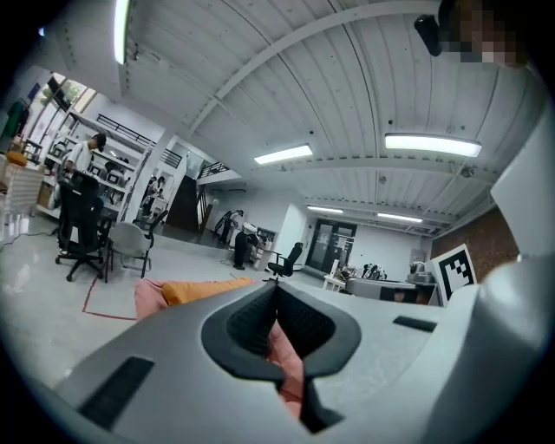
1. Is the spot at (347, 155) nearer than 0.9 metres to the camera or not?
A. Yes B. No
B
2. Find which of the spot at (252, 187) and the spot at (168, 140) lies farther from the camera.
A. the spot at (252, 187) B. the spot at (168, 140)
A
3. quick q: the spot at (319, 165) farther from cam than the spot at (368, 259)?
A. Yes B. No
B
